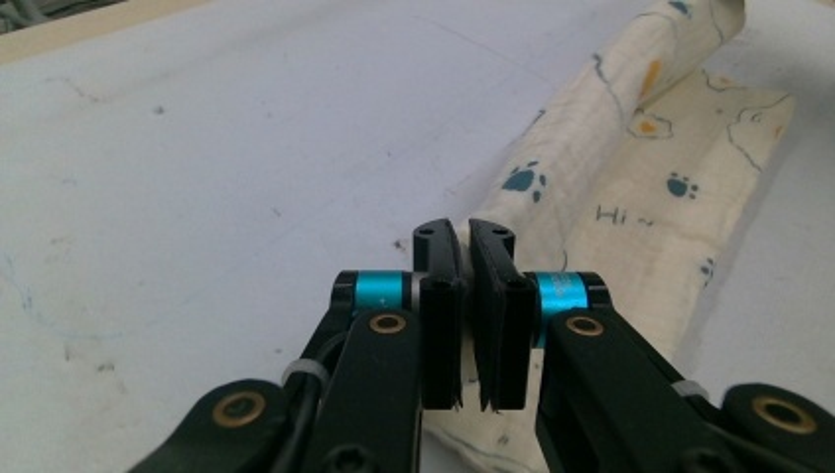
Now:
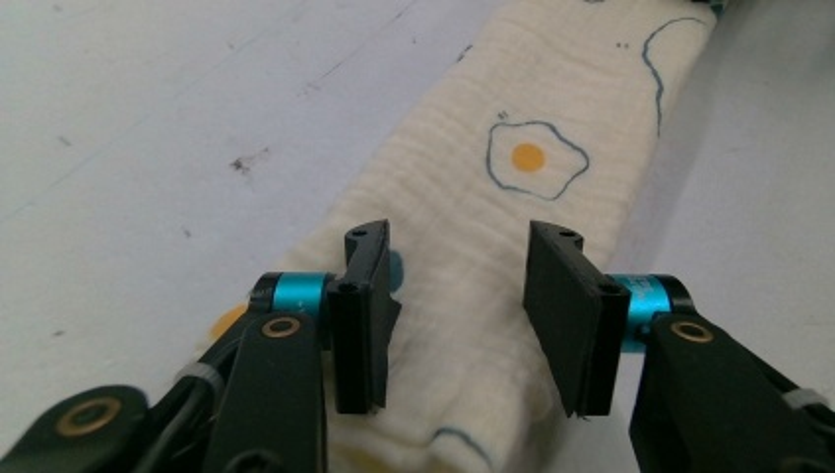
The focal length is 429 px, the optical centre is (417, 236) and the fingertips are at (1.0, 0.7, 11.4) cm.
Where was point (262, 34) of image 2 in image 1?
[412, 147]
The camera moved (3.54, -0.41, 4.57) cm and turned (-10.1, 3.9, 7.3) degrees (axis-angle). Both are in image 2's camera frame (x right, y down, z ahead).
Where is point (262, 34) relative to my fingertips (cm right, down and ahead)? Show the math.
Same point in image 1: (412, 147)
Lens distortion: small
With the camera's turn undone = (412, 147) rotated by (10.1, -3.9, -7.3) degrees = (365, 67)
Disparity in x = 365 - 262 = 103 px
Pixels from centre = 365 - 417 = -52 px
Depth = (focal length × move right - pixels from centre × move ahead) / disparity = (429 × 3.54 - (-52) × 4.57) / 103 = (1518.66 - (-237.64)) / 103 = 1756.3 / 103 = 17.1 cm
Right of the camera = (x - centre x) × depth / focal length = (262 - 417) × 17.1 / 429 = -6.2 cm
Down from the camera = (y - centre y) × depth / focal length = (34 - 236) × 17.1 / 429 = -8.1 cm
From the fingertips = (right, down, depth) - fingertips = (-6.2, -8.1, 17.1) - (1.0, 0.7, 11.4) = (-7.2, -8.8, 5.7) cm
Between the fingers? no
